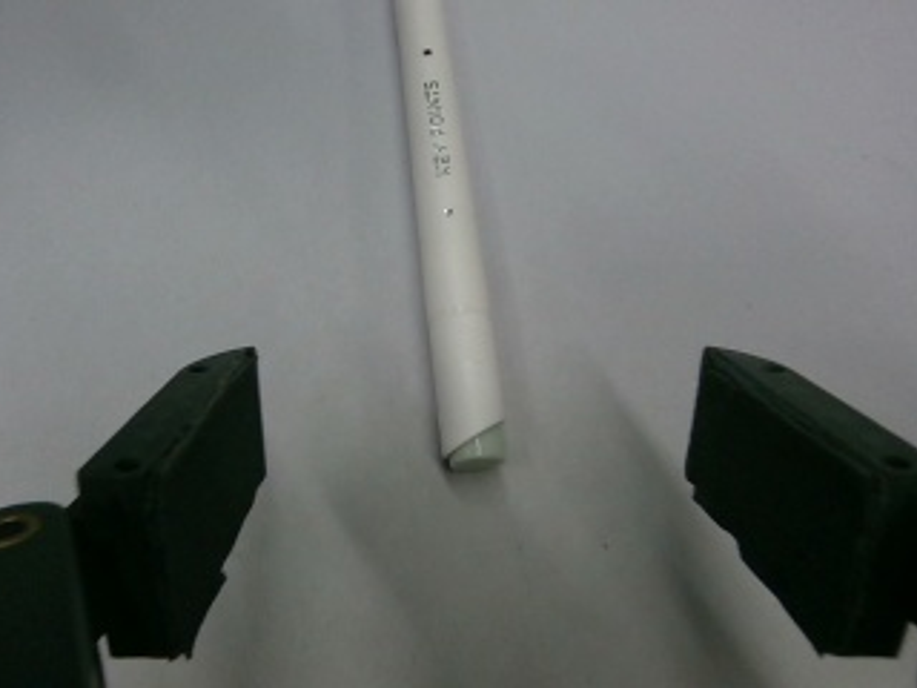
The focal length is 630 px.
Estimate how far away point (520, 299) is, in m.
0.134
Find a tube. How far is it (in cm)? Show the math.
Pixel: (448, 173)
Endpoints: (419, 237), (476, 230)
Size in the image = √((476 − 419)² + (237 − 230)²) = 57 px
Real size ≈ 1.2 cm
Distance = focal length × real size / size in the image = 630 × 1.2 / 57 = 13.3 cm
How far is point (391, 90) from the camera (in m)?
0.162
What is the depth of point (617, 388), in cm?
12.5
